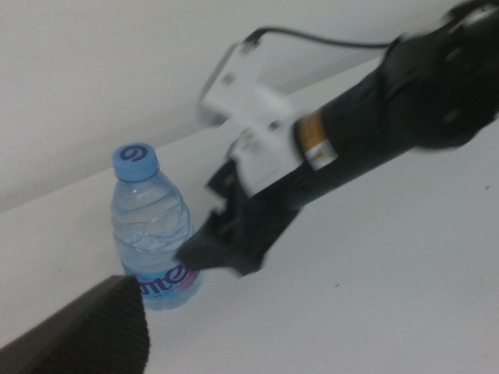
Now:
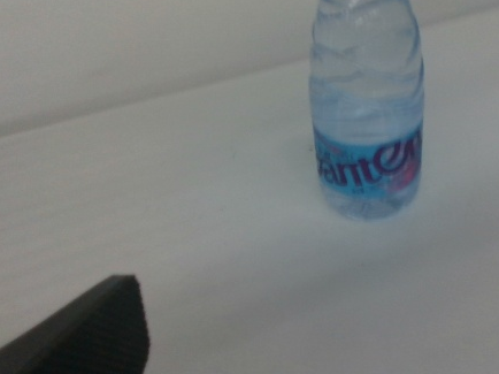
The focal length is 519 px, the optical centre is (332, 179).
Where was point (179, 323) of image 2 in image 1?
out of view
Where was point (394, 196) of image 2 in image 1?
[182, 294]
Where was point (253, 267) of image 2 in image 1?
hidden
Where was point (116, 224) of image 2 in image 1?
out of view
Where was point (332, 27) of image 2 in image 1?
[124, 210]
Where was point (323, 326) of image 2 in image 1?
out of view
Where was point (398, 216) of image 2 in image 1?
[190, 301]
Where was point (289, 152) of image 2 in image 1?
[104, 258]
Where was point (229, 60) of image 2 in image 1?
[38, 169]
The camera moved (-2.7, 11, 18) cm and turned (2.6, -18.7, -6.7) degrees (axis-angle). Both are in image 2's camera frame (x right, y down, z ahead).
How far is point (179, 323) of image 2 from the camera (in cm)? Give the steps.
Match in image 1: out of view, so can't triangulate
Depth by eye ≈ 29.7 cm
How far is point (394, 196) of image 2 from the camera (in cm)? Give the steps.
Match in image 1: (182, 294)
Lens distortion: small
With the camera's turn undone = (182, 294) rotated by (-2.6, 18.7, 6.7) degrees = (341, 306)
Parallax in y = 306 - 196 = 110 px
Pixels from centre = 306 - 179 = 127 px
Depth = (focal length * move down - pixels from centre * move ahead) / parallax = (519 * 11 - 127 * 18) / 110 = (5709 - 2286) / 110 = 3423 / 110 = 31.1 cm
